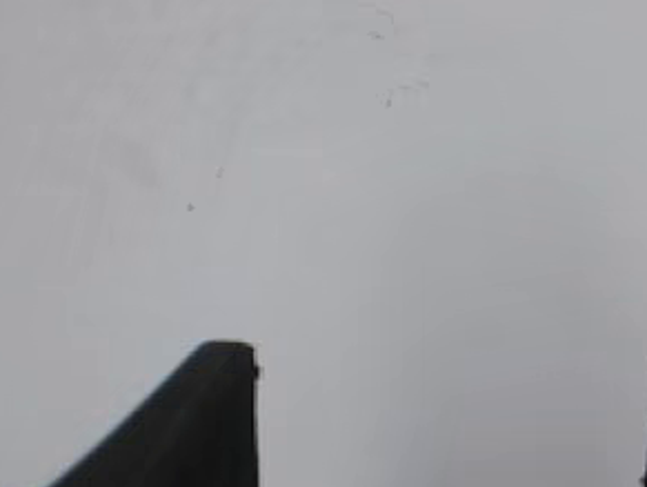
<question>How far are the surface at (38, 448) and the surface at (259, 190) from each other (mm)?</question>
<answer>124</answer>
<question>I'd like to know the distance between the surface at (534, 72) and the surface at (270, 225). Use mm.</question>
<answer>134</answer>
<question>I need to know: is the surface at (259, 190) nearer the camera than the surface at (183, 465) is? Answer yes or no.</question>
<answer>no</answer>
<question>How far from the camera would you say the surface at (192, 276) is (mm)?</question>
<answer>416</answer>
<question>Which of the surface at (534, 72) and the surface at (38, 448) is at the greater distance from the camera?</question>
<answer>surface at (534, 72)</answer>
